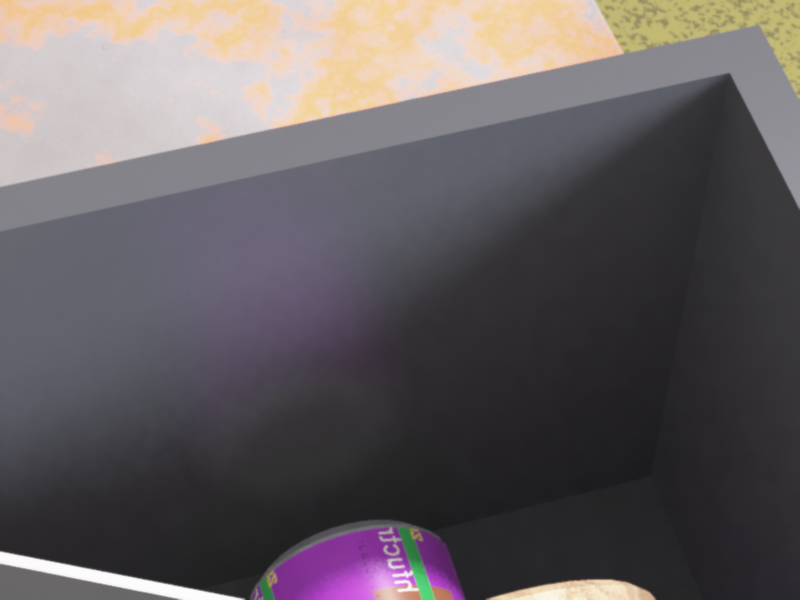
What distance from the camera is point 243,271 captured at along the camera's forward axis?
19.18 inches

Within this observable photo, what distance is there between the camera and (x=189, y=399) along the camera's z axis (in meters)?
0.520

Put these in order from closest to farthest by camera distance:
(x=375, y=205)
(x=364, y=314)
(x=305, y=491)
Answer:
1. (x=375, y=205)
2. (x=364, y=314)
3. (x=305, y=491)

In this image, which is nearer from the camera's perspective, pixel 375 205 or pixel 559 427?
pixel 375 205

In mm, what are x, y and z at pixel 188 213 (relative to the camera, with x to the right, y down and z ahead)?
(-45, -18, 466)

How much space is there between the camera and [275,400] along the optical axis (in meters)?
0.531

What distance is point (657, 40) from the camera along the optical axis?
179.6 centimetres

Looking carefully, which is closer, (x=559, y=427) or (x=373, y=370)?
(x=373, y=370)

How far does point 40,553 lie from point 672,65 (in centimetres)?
20.3

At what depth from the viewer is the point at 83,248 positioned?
465 millimetres

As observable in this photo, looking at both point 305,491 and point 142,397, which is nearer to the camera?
point 142,397

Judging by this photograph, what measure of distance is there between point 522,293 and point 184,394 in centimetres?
8.4

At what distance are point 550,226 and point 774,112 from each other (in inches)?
2.41

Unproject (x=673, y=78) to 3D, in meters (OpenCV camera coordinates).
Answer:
(0.060, -0.048, 0.480)

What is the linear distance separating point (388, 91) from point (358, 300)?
206mm

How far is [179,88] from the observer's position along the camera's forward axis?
703 millimetres

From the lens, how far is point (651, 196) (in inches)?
20.05

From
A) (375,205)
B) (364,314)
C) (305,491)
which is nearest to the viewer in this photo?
(375,205)

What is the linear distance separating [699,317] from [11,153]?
9.77 inches

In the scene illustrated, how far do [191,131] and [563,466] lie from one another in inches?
6.91

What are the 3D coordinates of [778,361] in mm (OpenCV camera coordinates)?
(85, 14, 492)

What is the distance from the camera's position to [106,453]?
1.733 ft

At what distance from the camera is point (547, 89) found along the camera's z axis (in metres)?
0.478
